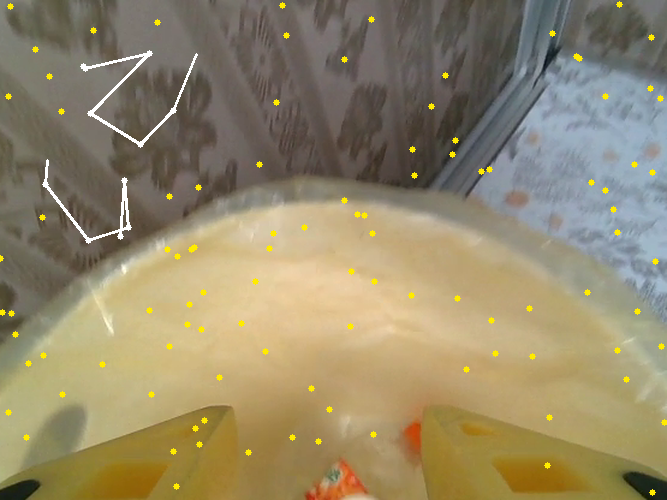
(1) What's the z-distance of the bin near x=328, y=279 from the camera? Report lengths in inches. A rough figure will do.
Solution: 9 inches
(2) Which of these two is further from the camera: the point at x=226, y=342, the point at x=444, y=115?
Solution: the point at x=444, y=115
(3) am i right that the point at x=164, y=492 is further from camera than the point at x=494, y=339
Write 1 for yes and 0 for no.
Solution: 0
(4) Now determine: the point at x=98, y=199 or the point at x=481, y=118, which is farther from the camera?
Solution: the point at x=481, y=118
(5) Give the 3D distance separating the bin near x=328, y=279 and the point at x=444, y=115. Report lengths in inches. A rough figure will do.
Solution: 14 inches
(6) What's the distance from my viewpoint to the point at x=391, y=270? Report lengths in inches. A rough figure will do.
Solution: 8 inches
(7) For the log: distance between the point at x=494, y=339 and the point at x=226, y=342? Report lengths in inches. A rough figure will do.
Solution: 5 inches
